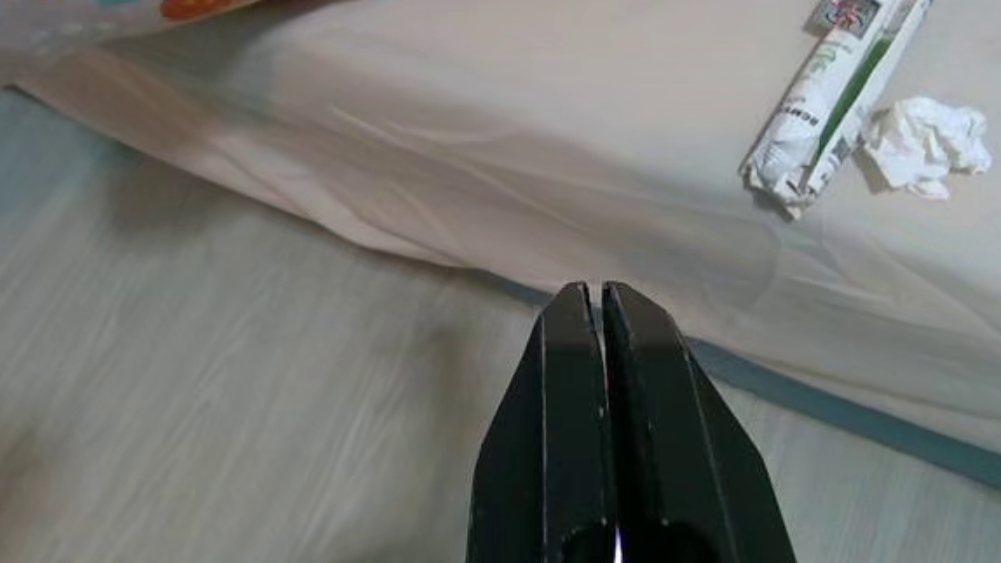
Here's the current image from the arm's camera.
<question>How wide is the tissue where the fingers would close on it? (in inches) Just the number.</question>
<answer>2.0</answer>
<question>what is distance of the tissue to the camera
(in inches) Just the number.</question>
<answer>11.6</answer>
